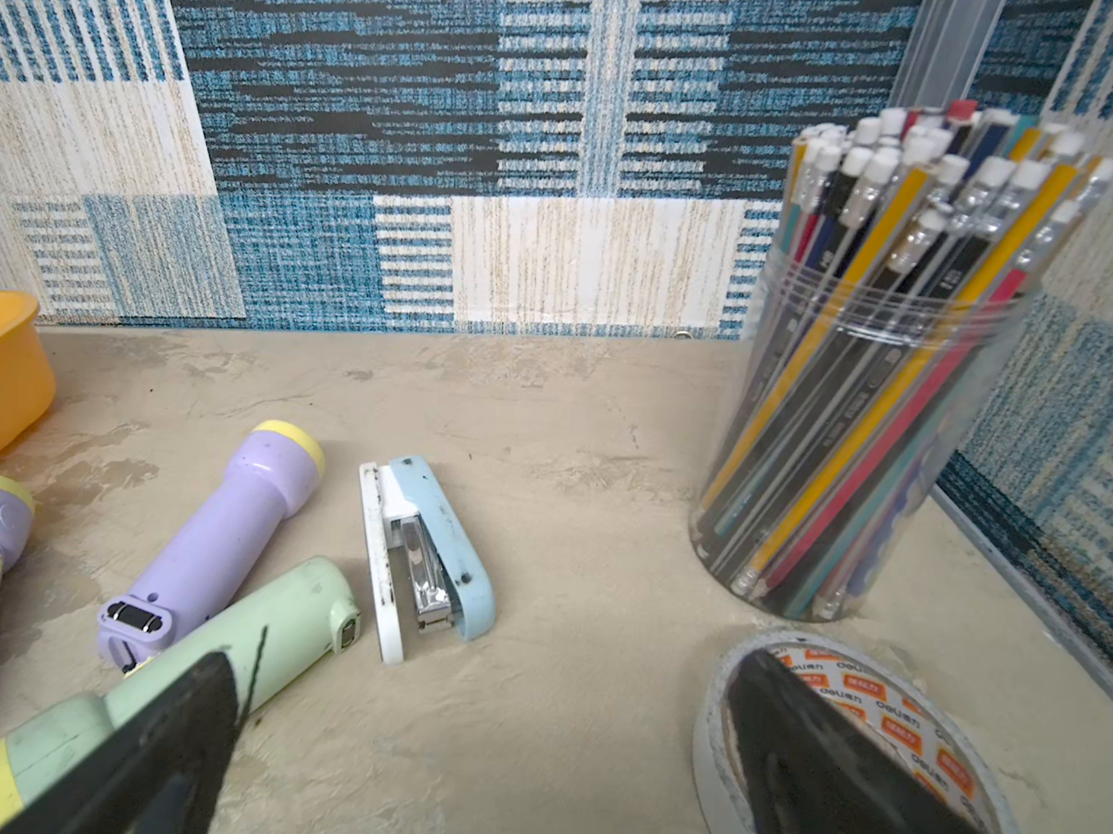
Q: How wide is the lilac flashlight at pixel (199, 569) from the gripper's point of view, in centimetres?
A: 3.8 centimetres
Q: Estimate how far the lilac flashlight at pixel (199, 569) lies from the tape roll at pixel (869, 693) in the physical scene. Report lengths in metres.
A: 0.281 metres
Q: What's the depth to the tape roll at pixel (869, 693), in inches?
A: 7.8 inches
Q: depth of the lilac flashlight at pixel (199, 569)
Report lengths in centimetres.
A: 22.9 centimetres
